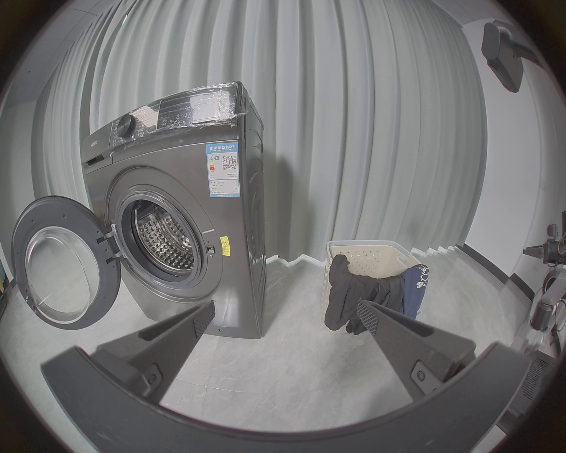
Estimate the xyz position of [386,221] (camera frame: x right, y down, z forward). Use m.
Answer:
(0.777, -0.033, 1.012)

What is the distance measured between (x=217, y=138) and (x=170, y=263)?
61.9cm

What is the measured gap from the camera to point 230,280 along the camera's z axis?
40.5cm

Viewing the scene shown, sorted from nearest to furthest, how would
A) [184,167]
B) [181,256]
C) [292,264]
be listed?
[184,167]
[181,256]
[292,264]

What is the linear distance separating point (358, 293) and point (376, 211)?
739 mm

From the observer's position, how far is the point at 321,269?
3.306ft

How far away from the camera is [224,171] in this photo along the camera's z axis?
0.951 feet

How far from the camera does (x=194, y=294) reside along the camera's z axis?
1.433 ft

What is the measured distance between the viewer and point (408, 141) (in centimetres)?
75.6

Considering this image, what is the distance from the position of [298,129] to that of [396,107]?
658 millimetres

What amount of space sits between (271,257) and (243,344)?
60.3 cm

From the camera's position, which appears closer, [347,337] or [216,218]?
[216,218]

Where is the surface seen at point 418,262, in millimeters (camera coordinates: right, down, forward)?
(552, 146, 488)

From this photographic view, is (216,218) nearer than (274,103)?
Yes

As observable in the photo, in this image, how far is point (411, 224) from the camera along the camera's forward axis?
39.99 inches

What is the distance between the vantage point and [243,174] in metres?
0.304

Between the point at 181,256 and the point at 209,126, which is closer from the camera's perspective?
the point at 209,126

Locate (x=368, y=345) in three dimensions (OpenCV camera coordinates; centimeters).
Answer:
(37.1, 51.8, 50.8)

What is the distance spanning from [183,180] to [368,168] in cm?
95.3

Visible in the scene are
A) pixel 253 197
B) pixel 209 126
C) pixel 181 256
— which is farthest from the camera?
pixel 181 256

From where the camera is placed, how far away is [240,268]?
387mm

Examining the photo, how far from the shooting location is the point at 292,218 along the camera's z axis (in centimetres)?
91.0

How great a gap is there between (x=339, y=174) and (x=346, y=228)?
364 millimetres
